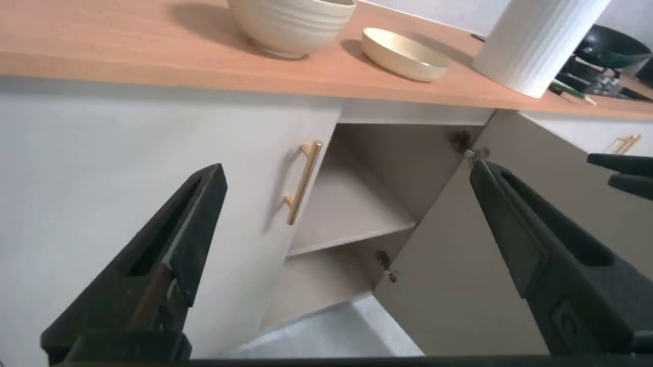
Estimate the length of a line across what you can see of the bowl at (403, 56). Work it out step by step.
True span ≈ 11.8 cm
Endpoints: (362, 40), (444, 72)
Apparent span = sqrt((444 - 362)^2 + (72 - 40)^2) = 88 px
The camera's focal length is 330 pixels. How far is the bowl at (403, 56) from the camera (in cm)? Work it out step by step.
Depth = focal length * true span / apparent span = 330 * 11.8 / 88 = 44.3 cm
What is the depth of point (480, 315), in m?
0.756
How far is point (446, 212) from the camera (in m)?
0.780
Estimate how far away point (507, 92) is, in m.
0.581
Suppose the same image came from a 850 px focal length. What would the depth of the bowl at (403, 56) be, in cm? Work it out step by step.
Depth = focal length * true span / apparent span = 850 * 11.8 / 88 = 114.0 cm
